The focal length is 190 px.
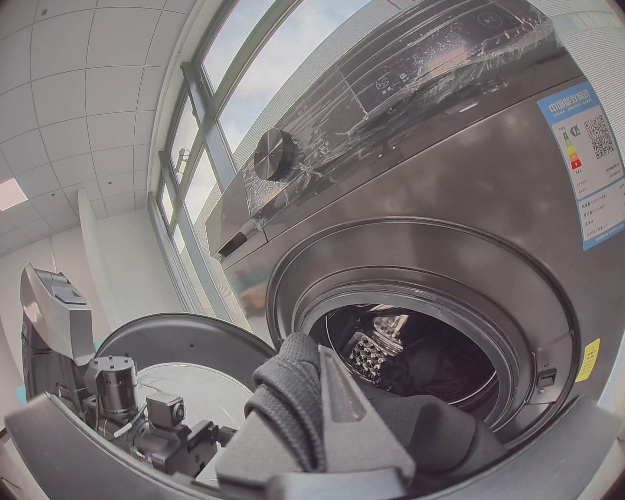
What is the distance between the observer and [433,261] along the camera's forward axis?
14.6 centimetres

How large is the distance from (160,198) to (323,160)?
3656 mm

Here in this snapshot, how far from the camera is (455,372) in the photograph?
11.28 inches

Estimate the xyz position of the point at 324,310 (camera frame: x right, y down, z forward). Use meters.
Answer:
(0.016, 0.076, 0.239)

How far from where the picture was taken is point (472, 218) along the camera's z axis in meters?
0.115

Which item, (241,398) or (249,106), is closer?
(241,398)

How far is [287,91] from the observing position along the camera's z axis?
869 millimetres

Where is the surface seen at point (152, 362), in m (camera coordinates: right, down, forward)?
(-0.286, 0.205, 0.253)

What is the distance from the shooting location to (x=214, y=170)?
4.137ft

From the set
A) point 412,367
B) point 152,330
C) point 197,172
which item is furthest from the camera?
point 197,172

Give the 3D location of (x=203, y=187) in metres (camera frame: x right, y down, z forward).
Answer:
(-1.077, -0.615, 1.702)

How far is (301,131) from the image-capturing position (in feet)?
0.573

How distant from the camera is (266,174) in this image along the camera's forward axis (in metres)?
0.201

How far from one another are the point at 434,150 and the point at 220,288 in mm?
2414

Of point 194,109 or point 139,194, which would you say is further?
point 139,194

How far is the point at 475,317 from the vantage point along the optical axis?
133mm

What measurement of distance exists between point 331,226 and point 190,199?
2422mm

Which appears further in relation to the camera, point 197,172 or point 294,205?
point 197,172

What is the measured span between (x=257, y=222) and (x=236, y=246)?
0.302 ft

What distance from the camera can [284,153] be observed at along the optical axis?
184 mm

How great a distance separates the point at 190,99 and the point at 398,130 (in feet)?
6.580

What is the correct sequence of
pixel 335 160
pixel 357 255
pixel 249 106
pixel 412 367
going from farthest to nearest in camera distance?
pixel 249 106 → pixel 412 367 → pixel 357 255 → pixel 335 160

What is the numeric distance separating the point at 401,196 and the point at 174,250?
11.656 feet
